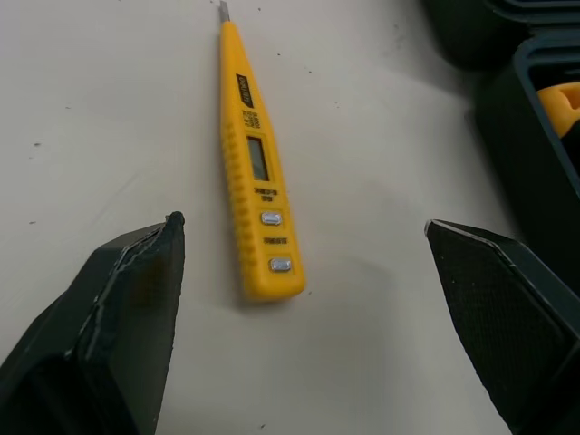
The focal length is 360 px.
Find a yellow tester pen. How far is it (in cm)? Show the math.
Location: (258, 181)
Opposite edges: (222, 154), (276, 146)
Span in pixels = √((276 − 222)² + (154 − 146)²) = 55 px
True span ≈ 1.8 cm
Depth = focal length × true span / span in pixels = 360 × 1.8 / 55 = 11.8 cm
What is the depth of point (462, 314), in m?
0.082
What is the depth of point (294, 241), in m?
0.105
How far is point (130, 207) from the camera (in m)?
0.107
